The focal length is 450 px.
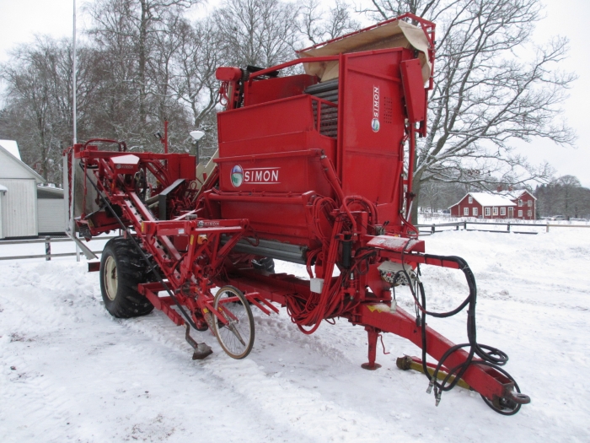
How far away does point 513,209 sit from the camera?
64.8 meters

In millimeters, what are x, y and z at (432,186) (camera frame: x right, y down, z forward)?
(17751, -4560, 57562)

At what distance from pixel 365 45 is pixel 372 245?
3.04 meters

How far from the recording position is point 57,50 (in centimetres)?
3148

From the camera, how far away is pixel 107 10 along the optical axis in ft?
72.8

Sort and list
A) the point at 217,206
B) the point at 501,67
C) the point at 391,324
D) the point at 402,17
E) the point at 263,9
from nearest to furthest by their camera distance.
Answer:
the point at 391,324
the point at 402,17
the point at 217,206
the point at 501,67
the point at 263,9

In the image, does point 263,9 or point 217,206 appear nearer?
point 217,206

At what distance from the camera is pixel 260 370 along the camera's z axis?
14.7 ft

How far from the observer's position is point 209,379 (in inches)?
170

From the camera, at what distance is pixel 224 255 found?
540cm

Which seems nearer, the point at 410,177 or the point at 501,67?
the point at 410,177

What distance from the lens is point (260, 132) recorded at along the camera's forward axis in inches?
203

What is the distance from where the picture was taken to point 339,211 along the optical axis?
4.39 m

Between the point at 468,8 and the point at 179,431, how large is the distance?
20.9 metres

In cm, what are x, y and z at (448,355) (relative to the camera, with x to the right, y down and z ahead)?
(123, 107, 356)

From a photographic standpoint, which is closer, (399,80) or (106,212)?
(399,80)

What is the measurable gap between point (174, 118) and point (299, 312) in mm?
20150

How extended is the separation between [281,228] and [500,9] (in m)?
18.7

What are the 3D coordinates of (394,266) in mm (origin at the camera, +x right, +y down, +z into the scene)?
(885, 399, 3994)

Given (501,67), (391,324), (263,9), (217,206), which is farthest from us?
(263,9)

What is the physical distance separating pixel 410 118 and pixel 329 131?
96cm

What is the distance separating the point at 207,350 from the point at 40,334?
238cm

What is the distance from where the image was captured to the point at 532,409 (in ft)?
12.5
